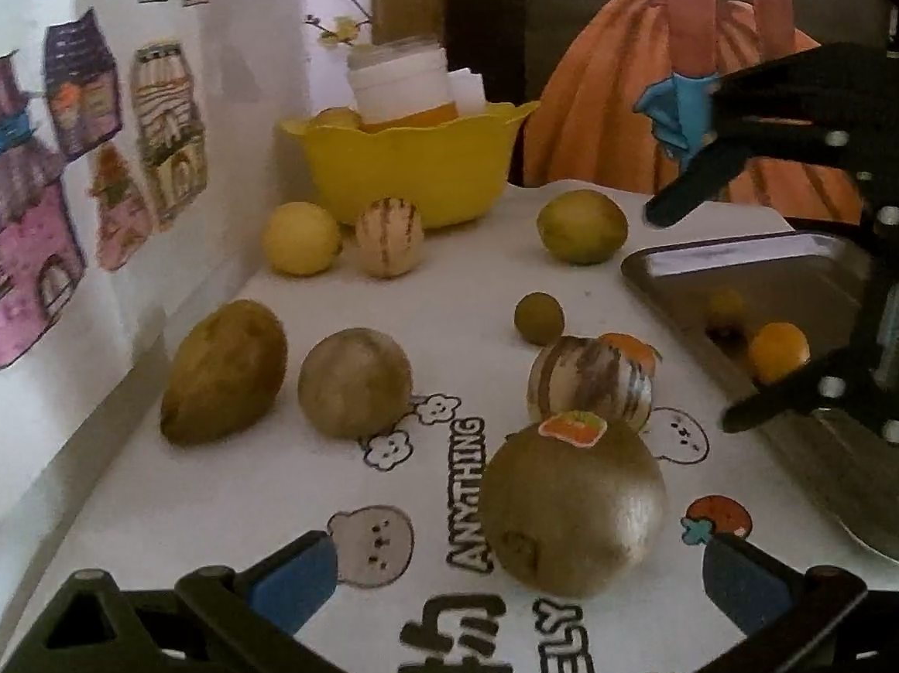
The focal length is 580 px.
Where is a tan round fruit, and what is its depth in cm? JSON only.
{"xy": [353, 390], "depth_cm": 22.8}
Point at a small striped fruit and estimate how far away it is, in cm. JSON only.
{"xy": [388, 230], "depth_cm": 36.6}
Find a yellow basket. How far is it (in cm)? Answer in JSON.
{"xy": [452, 166], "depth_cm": 41.0}
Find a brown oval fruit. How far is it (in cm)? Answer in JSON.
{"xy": [228, 369], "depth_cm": 22.4}
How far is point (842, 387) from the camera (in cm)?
17.5
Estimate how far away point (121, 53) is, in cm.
19.1
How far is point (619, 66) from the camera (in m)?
0.712
